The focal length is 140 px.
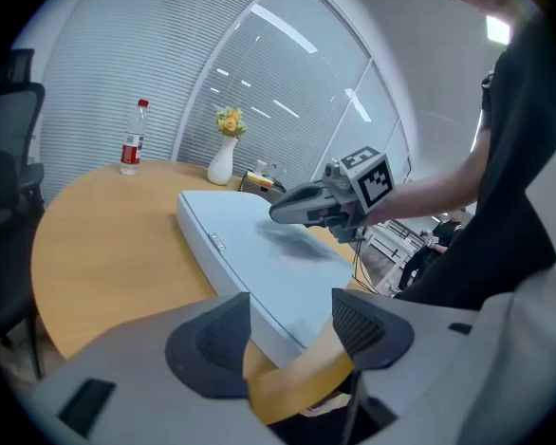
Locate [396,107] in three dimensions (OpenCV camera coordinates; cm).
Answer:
(160.1, -158.3, 124.8)

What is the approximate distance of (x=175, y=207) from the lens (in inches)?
12.40

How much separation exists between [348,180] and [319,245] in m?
0.160

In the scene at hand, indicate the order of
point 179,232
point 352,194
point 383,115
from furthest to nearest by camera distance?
point 383,115 > point 179,232 > point 352,194

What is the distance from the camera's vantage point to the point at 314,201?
209 mm

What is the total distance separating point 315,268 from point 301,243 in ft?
0.220

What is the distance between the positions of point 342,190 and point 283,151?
979 millimetres

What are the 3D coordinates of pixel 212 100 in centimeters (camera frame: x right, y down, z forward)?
(-39.2, -70.0, 63.2)

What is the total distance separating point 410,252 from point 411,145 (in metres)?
2.405

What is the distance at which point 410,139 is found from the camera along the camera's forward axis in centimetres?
185.0

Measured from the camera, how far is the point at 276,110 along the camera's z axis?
2.708ft

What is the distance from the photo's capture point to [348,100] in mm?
972

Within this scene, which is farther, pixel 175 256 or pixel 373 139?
pixel 373 139

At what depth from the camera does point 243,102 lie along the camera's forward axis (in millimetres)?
716

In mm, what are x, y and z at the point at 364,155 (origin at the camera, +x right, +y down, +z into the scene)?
(126, -99, 175)

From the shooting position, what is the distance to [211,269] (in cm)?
18.1

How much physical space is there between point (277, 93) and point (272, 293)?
3.668 ft

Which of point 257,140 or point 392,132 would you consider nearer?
point 257,140

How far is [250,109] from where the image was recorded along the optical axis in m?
0.756

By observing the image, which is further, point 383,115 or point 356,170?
point 383,115

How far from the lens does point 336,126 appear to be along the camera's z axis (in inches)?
43.14

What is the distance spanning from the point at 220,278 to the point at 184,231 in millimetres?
134

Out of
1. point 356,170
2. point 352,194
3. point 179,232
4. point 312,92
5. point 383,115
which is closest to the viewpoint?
point 356,170
